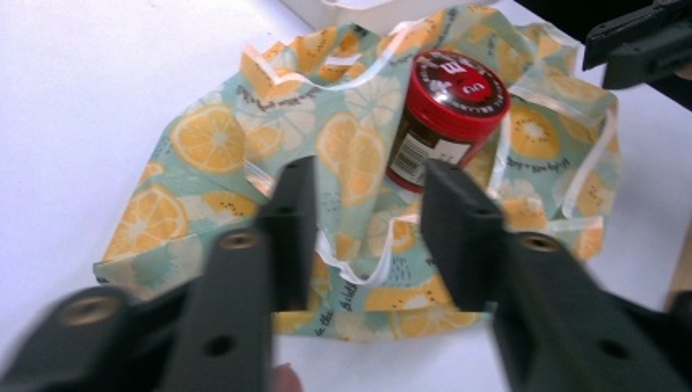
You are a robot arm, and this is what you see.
Of point x=263, y=71 and point x=299, y=18, the shallower in depth is point x=263, y=71.
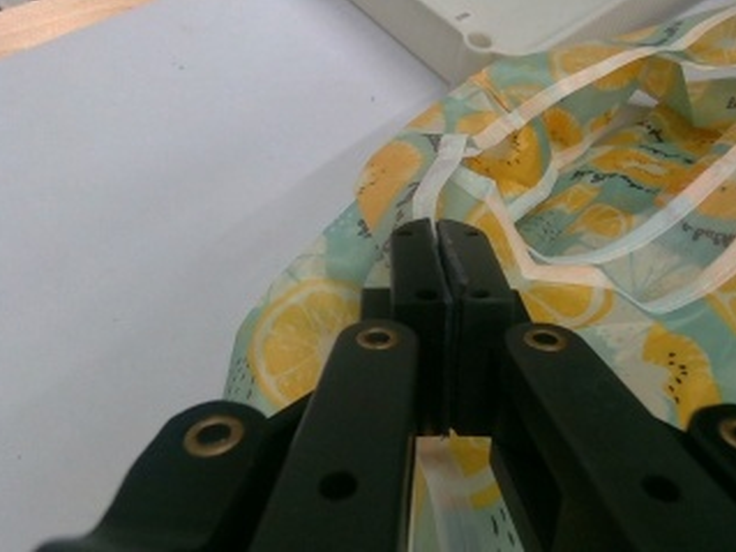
Of point x=647, y=326 and point x=88, y=400, the shallower in depth is point x=647, y=326.
